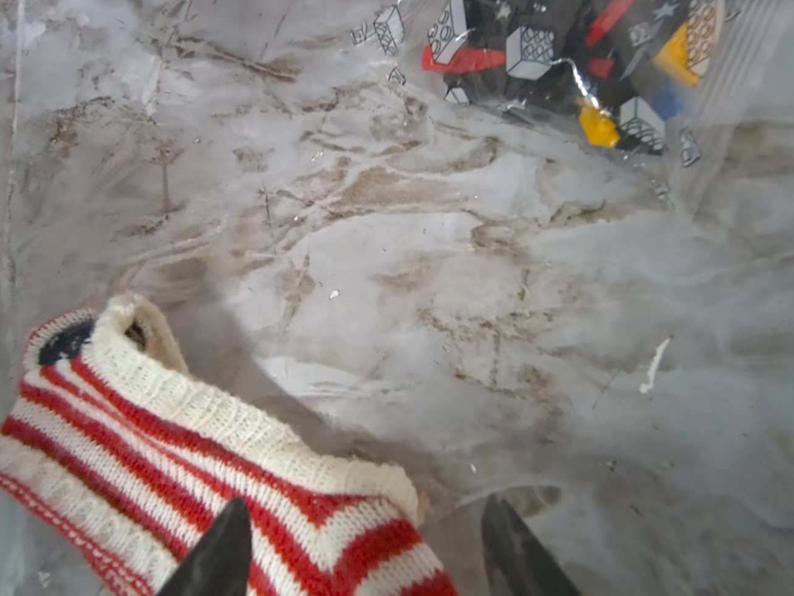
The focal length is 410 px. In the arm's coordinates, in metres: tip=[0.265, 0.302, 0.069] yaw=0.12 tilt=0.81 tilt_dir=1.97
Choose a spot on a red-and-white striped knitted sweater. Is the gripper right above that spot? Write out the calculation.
Red-and-white striped knitted sweater: at (124, 449)
Going straight down, the gripper lands at: (394, 493)
Offset right in the image ~ -0.096 m
Offset up in the image ~ 0.011 m
Image right, in the arm's axes = (cos(yaw), sin(yaw)) = (cos(0.12), sin(0.12)) = (0.993, 0.120)
Image up, in the arm's axes = (-sin(yaw), cos(yaw)) = (-0.120, 0.993)
Move = offset right * image right + offset up * image up = -0.096 * (0.993, 0.120) + 0.011 * (-0.120, 0.993) = (-0.097, -0.001) m
Target = tip + move = (0.265, 0.302) + (-0.097, -0.001) = (0.168, 0.301) m
Distance to move = sqrt((-0.097)**2 + (-0.001)**2) = 0.097 m
Lined up (within 0.02 m)? 0.097 >= 0.02, so no
